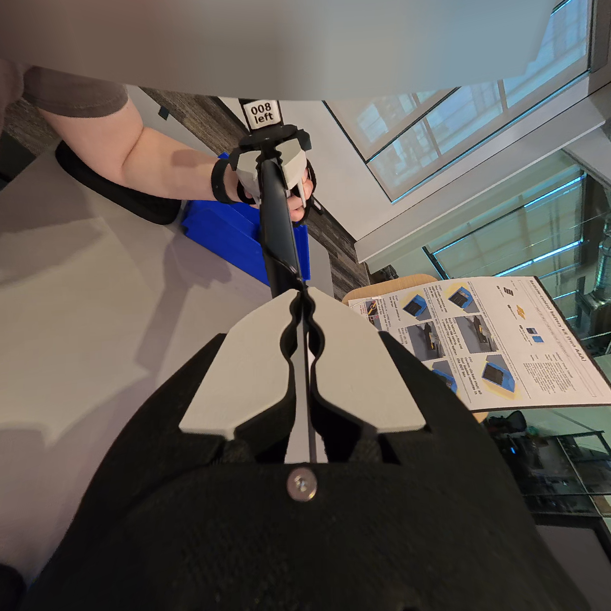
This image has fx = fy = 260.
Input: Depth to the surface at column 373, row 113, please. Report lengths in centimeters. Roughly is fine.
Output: The camera is 263 centimeters from the surface at column 373, row 113.
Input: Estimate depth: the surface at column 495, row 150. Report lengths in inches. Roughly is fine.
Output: Looks like 116 inches.
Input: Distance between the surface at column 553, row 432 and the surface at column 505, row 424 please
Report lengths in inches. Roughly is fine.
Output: approx 47 inches
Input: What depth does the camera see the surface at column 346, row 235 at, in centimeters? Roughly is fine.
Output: Around 384 centimeters.
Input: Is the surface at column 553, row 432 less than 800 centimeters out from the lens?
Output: Yes
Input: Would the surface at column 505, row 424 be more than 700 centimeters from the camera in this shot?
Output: No
